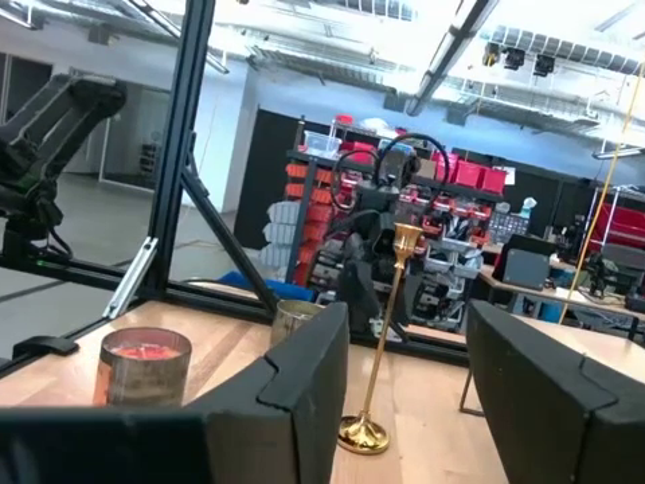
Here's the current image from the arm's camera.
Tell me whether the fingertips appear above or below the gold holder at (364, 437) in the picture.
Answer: above
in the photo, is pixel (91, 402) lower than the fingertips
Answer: yes
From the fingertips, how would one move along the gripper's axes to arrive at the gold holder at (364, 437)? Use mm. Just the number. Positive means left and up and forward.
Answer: (+12, -308, +279)
